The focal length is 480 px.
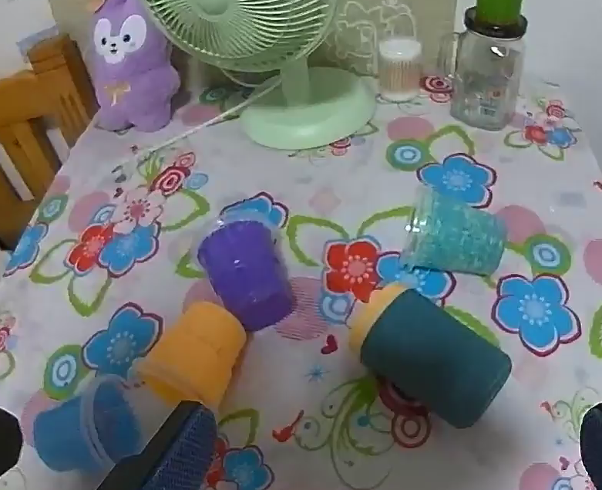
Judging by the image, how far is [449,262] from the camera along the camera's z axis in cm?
38.1

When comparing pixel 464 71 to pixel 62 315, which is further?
pixel 464 71

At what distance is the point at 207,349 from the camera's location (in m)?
0.338

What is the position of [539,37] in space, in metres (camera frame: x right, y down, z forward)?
(0.322, -0.303, 0.567)

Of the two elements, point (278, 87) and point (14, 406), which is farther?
point (278, 87)

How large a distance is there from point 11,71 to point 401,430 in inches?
32.34

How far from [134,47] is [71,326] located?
357 millimetres

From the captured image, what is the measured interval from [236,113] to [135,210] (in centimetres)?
19.9

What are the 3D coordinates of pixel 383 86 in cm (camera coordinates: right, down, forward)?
(10.3, -21.0, 59.9)

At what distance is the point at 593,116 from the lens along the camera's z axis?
0.640 m

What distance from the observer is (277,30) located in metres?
0.406

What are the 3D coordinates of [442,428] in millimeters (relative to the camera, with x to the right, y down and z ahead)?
(100, 135, 319)

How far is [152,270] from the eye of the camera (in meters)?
0.468

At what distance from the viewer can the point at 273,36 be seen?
16.26 inches

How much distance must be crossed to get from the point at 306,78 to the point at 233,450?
429mm

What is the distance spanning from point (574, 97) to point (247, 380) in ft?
2.055

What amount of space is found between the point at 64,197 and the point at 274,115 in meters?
0.296

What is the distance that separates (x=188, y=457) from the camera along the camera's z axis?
0.330 feet

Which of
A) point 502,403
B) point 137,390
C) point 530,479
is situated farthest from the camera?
point 137,390

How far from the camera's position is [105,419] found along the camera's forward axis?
1.169 feet

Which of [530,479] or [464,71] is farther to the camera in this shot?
[464,71]

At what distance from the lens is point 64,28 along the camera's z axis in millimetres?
630

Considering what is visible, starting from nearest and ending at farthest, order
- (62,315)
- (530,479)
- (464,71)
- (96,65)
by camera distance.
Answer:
(530,479) < (62,315) < (464,71) < (96,65)
